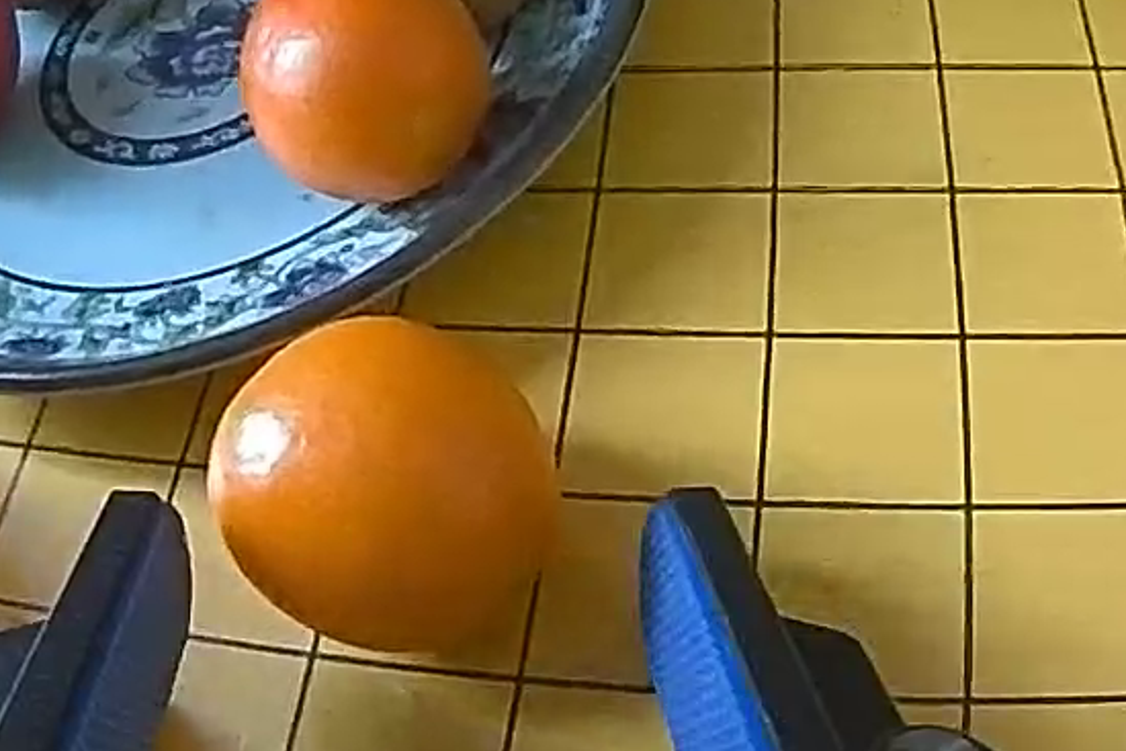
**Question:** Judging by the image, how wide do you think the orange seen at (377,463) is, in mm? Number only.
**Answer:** 34

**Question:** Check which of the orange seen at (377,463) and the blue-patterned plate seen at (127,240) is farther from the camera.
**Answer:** blue-patterned plate

